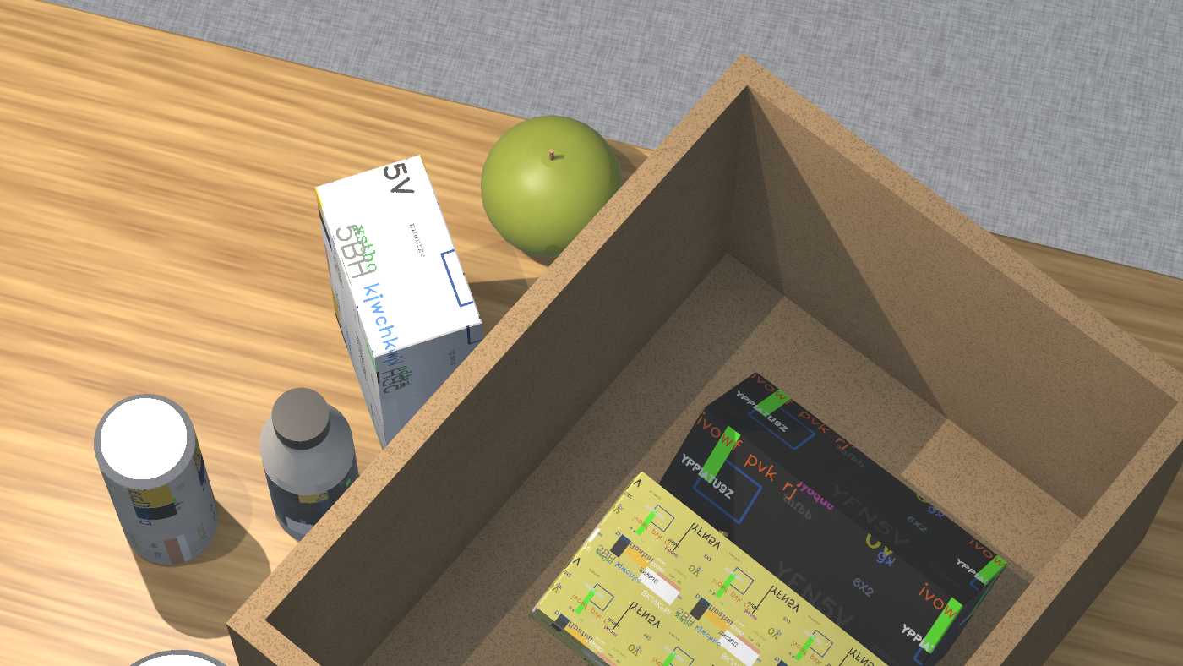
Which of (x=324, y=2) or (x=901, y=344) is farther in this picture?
(x=324, y=2)

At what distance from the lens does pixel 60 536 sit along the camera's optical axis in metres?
1.84

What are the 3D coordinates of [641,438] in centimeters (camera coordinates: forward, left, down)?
(186.4, -2.8, 5.9)

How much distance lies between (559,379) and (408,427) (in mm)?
158

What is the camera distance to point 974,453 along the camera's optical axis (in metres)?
1.86

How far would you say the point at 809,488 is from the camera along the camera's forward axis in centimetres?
175.4

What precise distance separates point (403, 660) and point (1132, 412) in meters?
0.42

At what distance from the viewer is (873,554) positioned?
174.7 centimetres

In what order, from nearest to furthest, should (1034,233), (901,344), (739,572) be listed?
(739,572) → (901,344) → (1034,233)

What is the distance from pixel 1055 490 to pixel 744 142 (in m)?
0.27

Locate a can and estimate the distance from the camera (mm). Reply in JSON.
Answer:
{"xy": [156, 478], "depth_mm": 1714}

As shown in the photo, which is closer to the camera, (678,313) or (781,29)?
(678,313)

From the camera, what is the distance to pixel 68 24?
196.2 centimetres

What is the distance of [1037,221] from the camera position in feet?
8.85

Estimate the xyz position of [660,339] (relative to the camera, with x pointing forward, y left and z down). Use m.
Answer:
(1.887, -0.039, 0.004)

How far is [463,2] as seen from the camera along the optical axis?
2766 mm

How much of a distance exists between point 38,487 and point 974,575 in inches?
20.60

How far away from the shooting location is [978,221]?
106.14 inches
